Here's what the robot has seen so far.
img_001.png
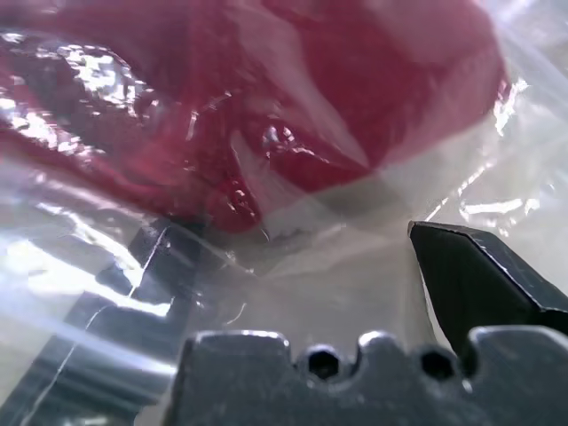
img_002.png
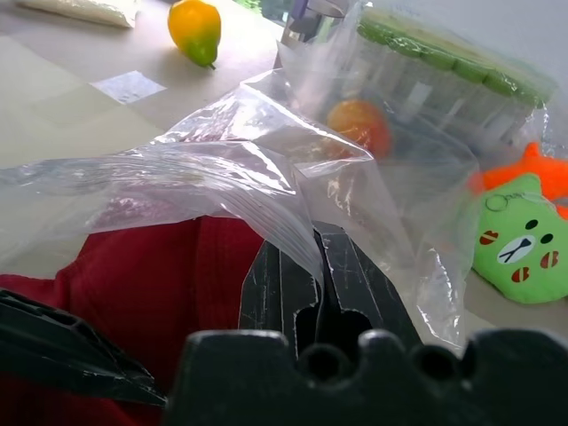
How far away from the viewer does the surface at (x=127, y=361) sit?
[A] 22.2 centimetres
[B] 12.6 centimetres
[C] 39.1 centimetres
B
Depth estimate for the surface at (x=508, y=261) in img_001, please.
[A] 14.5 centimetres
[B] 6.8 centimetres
B
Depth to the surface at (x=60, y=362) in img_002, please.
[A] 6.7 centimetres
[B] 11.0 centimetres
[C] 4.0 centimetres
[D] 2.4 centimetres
B
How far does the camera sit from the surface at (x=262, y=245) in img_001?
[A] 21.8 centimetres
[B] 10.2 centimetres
B
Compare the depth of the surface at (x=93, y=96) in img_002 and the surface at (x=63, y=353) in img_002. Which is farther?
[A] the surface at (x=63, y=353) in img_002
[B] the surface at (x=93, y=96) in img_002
B
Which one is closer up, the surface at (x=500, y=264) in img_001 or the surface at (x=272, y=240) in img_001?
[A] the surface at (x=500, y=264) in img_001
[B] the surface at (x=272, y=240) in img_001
A
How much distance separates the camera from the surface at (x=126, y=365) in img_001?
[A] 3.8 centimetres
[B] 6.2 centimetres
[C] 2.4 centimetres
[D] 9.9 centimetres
D
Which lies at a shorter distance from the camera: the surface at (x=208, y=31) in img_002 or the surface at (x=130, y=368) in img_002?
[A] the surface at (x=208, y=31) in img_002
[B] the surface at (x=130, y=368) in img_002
B
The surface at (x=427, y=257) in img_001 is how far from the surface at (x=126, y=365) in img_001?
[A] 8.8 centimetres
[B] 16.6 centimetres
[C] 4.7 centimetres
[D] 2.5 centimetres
A
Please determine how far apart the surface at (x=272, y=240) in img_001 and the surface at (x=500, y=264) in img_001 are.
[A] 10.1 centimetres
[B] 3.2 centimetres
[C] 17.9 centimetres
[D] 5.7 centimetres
D
